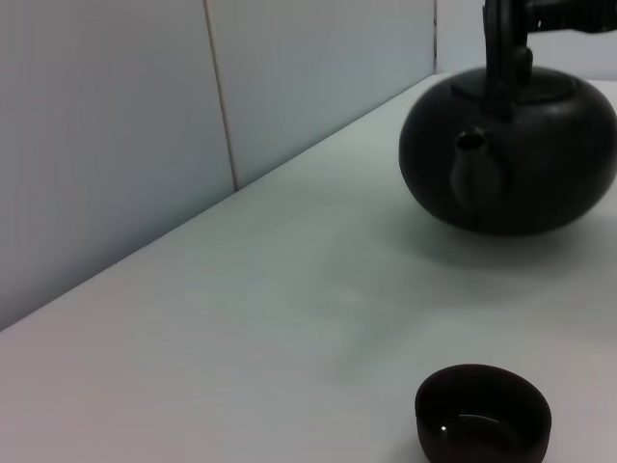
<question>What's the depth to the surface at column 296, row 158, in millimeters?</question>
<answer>Around 564 millimetres.</answer>
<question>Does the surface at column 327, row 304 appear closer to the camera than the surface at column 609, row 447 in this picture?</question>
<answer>no</answer>
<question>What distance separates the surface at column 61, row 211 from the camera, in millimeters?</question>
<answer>Somewhere near 391 millimetres.</answer>
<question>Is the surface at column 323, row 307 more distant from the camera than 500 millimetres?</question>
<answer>no</answer>
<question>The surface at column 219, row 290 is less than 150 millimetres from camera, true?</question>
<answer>no</answer>
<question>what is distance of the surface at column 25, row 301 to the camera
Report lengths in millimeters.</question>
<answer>Roughly 387 millimetres.</answer>
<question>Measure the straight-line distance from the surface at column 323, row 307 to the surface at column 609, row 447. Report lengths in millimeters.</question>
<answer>I get 161 millimetres.</answer>
